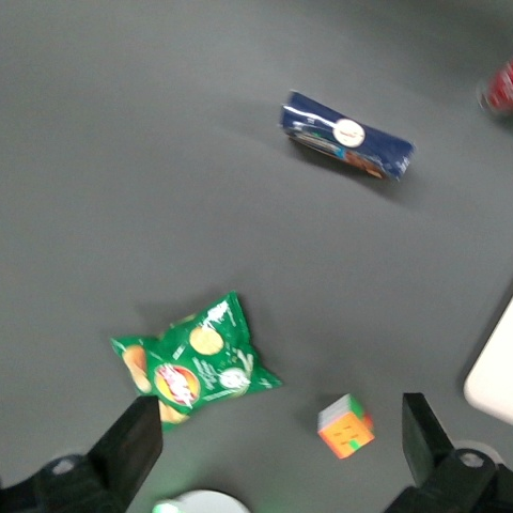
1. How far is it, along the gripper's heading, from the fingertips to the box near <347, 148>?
About 33.2 cm, forward only.
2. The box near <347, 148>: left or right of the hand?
Right.
